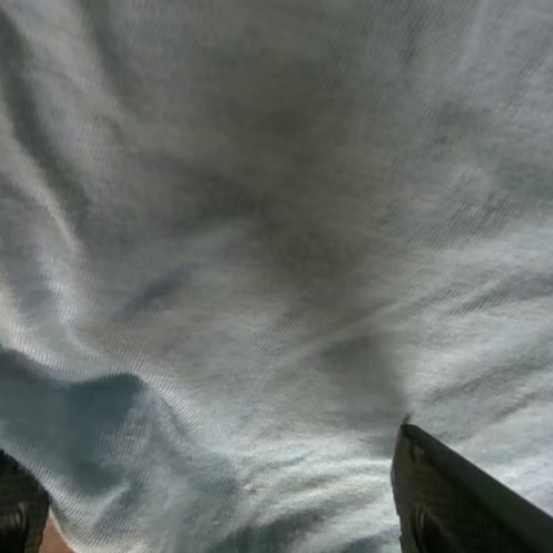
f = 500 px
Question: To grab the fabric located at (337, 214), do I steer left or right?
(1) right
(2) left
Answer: 1

